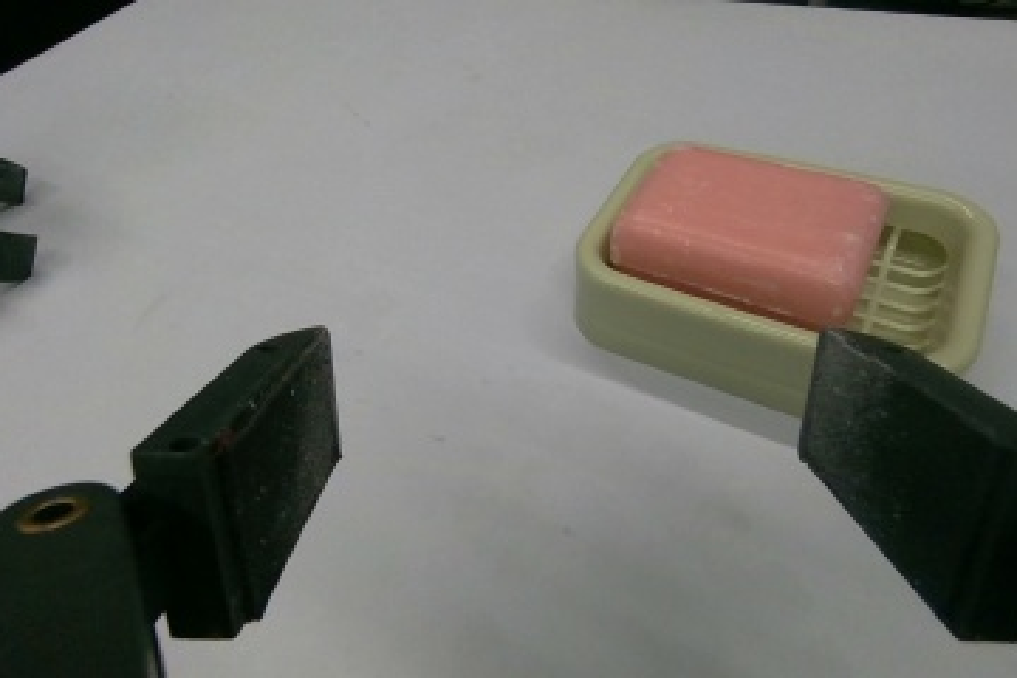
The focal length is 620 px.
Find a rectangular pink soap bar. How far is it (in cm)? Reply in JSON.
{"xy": [747, 238], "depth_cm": 18.6}
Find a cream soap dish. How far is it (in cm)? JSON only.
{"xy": [950, 235], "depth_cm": 20.2}
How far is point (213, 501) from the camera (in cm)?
6.4
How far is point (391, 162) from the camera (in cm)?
31.6
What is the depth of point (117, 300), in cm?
27.9
